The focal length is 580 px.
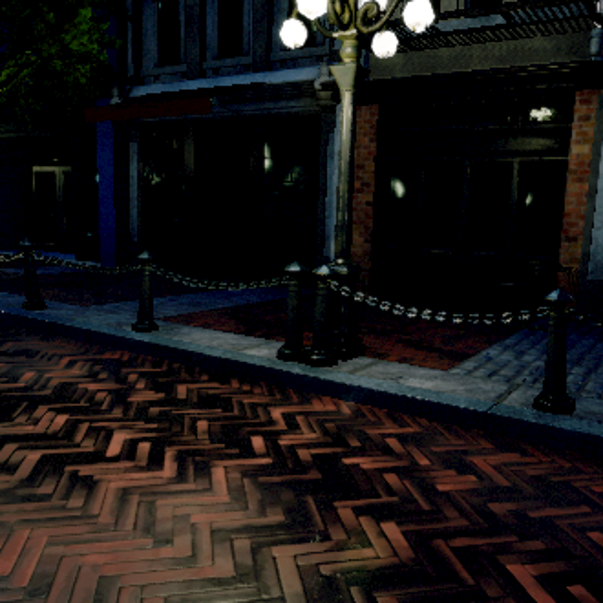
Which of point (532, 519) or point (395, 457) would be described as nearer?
point (532, 519)

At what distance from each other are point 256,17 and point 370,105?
290 centimetres

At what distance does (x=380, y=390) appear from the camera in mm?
4448

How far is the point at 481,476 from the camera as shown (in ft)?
10.8

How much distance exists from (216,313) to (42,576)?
18.1 ft

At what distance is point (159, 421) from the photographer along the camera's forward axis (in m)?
4.12

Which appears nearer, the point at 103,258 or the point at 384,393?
the point at 384,393

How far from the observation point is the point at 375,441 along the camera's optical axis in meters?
3.81

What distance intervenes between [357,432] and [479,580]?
1.69 meters

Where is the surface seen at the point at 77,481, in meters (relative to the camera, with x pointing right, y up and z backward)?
(-1.18, -0.97, -3.19)

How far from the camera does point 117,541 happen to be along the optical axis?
2611mm

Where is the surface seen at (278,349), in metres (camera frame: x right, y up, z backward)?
(-0.19, -0.45, -5.36)

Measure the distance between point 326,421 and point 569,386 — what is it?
6.89 feet

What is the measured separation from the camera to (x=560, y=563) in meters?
2.45

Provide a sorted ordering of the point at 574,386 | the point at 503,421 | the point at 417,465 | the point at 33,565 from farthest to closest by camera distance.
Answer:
the point at 574,386, the point at 503,421, the point at 417,465, the point at 33,565

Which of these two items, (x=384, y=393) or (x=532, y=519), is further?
(x=384, y=393)

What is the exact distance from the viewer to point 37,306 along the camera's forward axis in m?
7.53

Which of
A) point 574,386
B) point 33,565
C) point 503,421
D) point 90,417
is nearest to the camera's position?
point 33,565

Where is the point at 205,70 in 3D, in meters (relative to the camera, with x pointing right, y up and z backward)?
(-1.80, 4.43, -11.52)

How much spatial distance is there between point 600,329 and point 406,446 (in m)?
4.82

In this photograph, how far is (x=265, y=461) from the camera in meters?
3.47

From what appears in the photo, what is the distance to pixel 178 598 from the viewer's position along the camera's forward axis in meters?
2.23

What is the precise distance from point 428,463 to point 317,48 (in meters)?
8.37
